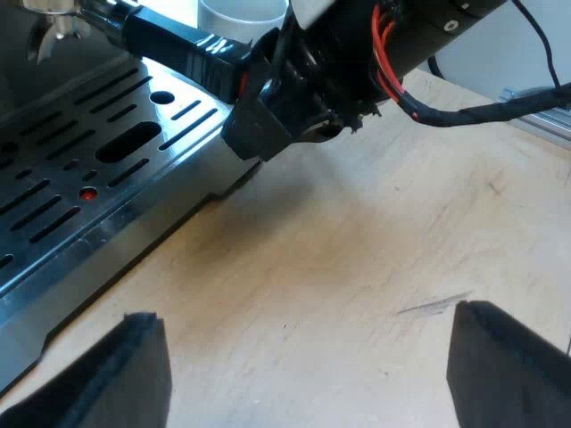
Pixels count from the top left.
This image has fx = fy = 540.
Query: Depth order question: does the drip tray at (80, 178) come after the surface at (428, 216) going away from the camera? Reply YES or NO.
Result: NO
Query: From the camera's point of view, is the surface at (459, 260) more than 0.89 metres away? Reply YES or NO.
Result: NO
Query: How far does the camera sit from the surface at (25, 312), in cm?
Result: The depth is 28.6 centimetres.
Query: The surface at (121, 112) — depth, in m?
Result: Estimated at 0.402 metres.
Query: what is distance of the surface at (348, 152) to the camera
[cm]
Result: Roughly 50.6 centimetres.
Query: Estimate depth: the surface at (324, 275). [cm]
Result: It's about 39.9 centimetres away.
